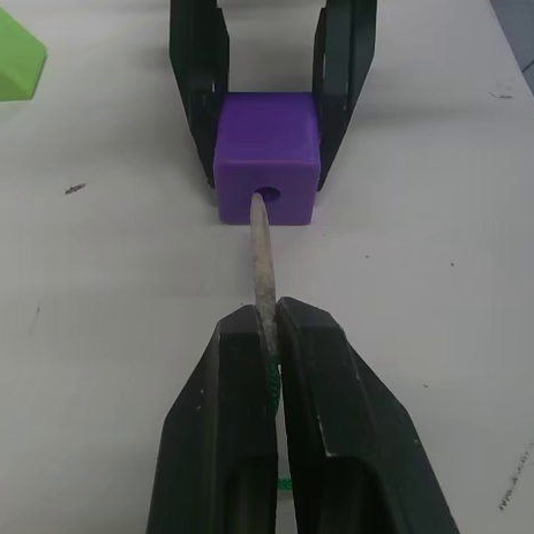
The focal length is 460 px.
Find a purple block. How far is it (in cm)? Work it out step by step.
Pixel: (268, 149)
Endpoints: (267, 93), (267, 209)
Apparent size = 209 - 93 = 116 px
Physical size: about 3.3 cm
Depth = focal length * physical size / apparent size = 460 * 3.3 / 116 = 13.1 cm
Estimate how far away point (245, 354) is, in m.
0.075
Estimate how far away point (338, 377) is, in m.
0.068
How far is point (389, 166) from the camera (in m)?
0.148
